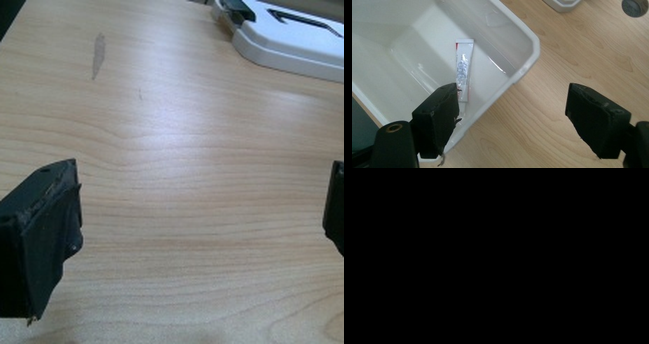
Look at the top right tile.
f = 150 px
I need to know which is nearer the camera, pixel 406,77 or pixel 628,140. Tell me briefly. -> Closer: pixel 628,140
What depth would a depth sensor at the camera report for the tube at 464,69? Tell me briefly. -> 283 mm, roughly.
So how far away from us is pixel 568,134 in this picture? Tell me briefly. -> 270 mm or so.
